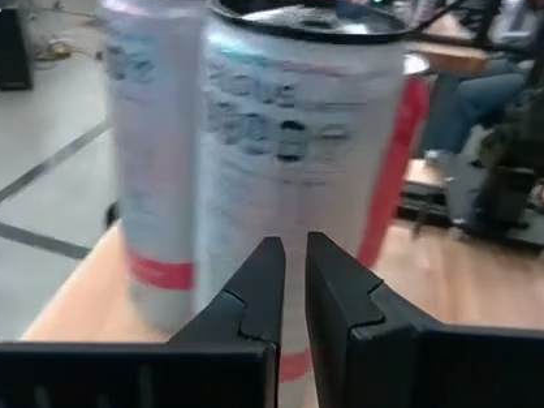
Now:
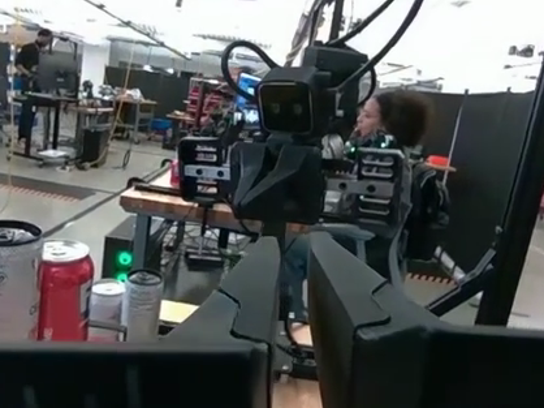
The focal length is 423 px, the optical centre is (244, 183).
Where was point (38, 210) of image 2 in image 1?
hidden
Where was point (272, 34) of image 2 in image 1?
out of view
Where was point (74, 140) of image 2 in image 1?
out of view
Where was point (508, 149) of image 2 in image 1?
out of view
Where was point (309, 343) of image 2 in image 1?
out of view
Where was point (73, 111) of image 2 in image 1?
out of view
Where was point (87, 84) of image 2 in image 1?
out of view
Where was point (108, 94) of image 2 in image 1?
out of view
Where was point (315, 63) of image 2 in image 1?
out of view
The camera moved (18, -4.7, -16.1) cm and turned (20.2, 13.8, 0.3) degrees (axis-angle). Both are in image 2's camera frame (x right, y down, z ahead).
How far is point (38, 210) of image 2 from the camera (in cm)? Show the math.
In image 1: hidden, so can't triangulate
Depth by eye ≈ 363.6 cm
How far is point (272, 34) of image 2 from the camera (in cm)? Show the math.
In image 1: out of view, so can't triangulate
Depth by eye ≈ 540.6 cm
